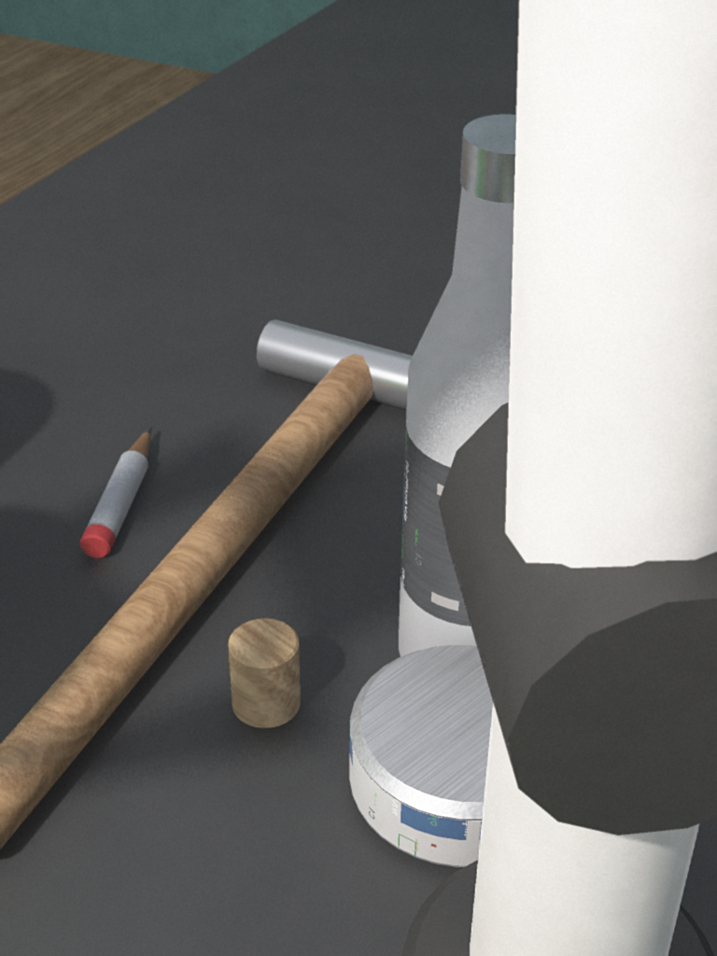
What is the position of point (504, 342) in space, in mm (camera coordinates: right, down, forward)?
(50, -46, 491)

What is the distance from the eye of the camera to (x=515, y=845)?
380mm

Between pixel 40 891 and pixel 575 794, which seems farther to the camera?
pixel 40 891

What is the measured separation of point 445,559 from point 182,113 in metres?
0.59

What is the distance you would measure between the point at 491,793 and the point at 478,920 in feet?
0.19

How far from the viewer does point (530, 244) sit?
10.96 inches

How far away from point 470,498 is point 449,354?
0.15 metres

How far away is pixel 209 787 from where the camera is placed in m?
0.55

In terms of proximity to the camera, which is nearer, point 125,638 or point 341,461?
point 125,638

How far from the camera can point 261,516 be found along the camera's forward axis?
0.65m

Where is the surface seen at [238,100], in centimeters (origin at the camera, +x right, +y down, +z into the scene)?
(-8.7, -27.4, 104.7)

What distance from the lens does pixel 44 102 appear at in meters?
3.33

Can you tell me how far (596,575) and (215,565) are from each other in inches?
13.03

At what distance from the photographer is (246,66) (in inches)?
43.13

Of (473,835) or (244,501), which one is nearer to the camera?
(473,835)

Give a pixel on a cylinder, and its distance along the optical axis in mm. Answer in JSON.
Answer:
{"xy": [264, 672], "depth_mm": 551}

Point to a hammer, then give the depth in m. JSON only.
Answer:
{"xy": [197, 556], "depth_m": 0.615}

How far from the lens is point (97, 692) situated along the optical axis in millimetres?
556

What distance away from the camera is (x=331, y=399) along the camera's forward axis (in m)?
0.71
